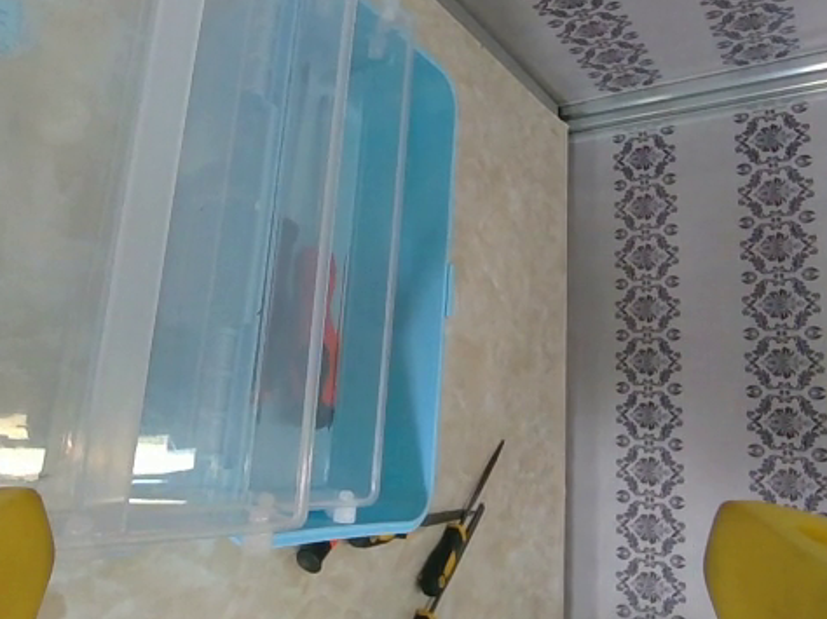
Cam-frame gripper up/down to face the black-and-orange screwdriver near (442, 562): Down.
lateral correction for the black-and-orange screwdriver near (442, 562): Right.
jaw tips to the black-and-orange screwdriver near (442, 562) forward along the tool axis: 28.7 cm.
